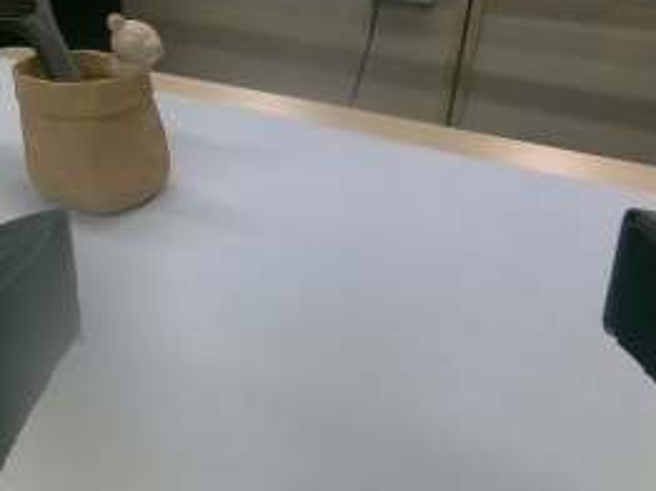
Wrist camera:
> In this image, is the small tan holder narrower than 2 inches? Write 1 for yes and 0 for no.
0
> Distance of the small tan holder from the lens?
11.4 inches
